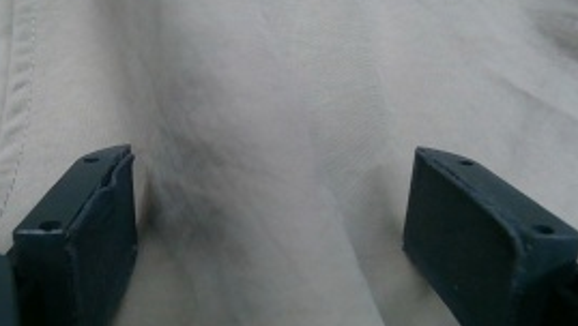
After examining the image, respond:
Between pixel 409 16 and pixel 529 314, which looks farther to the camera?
pixel 409 16

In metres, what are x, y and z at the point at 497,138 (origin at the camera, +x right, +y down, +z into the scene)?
(0.048, -0.006, 0.117)

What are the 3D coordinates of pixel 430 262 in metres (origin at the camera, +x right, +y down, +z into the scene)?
(0.026, 0.019, 0.092)

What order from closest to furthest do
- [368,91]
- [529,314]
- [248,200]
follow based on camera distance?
[529,314] < [248,200] < [368,91]

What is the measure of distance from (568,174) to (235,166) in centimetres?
7.4

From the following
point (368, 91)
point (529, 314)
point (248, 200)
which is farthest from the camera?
point (368, 91)

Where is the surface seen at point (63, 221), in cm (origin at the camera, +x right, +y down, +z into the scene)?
(-3.3, 0.9, 6.4)

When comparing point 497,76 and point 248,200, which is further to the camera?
point 497,76

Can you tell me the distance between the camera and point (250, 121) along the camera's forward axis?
0.332ft

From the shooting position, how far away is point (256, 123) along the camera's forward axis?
0.102m

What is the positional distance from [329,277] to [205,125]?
41mm

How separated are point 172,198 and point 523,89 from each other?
93 mm

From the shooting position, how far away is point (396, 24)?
136 millimetres

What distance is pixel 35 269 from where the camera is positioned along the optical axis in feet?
0.205

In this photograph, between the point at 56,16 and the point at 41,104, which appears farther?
the point at 56,16

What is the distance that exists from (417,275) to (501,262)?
0.028 meters

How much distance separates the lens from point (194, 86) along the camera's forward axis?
0.343 feet

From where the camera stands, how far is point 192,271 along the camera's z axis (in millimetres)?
93

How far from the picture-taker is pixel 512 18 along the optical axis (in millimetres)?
144

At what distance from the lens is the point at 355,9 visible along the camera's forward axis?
13.6cm

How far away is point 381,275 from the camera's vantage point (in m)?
0.100

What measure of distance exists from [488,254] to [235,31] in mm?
76

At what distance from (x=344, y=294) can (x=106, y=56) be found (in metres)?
0.084
